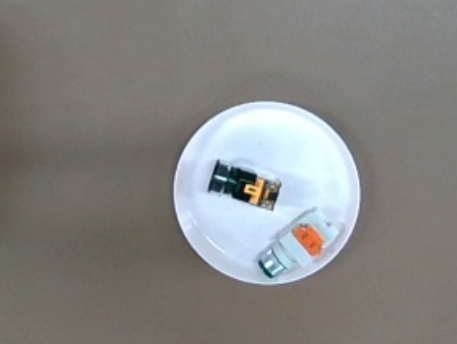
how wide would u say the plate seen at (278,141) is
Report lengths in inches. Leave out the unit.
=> 7.3
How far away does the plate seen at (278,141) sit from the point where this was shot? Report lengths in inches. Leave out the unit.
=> 24.8
